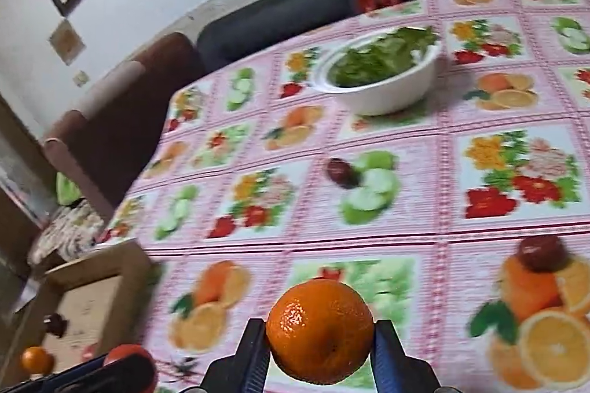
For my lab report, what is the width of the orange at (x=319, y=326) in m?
That'd be about 0.035 m.
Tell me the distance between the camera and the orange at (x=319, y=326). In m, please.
Approximately 0.107 m.
